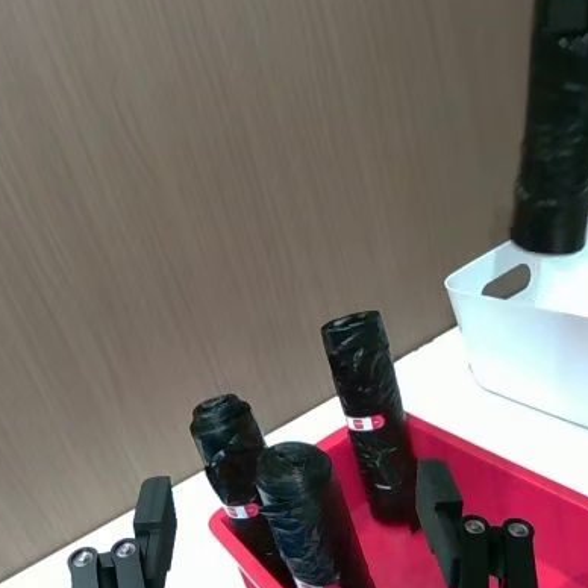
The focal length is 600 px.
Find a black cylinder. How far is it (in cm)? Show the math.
Pixel: (303, 505)
Edges: (278, 545), (351, 520)
Size in the image = √((351 - 278)² + (545 - 520)²) = 77 px
Real size ≈ 4.0 cm
Depth = focal length × real size / size in the image = 600 × 4.0 / 77 = 31.2 cm
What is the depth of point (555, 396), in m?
0.513
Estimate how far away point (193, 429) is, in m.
0.384
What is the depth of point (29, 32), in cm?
47.6
